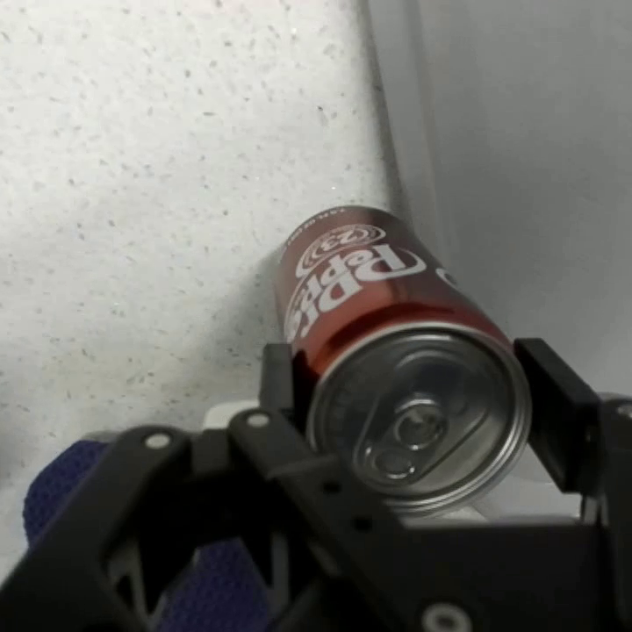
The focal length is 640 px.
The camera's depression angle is 66 degrees.
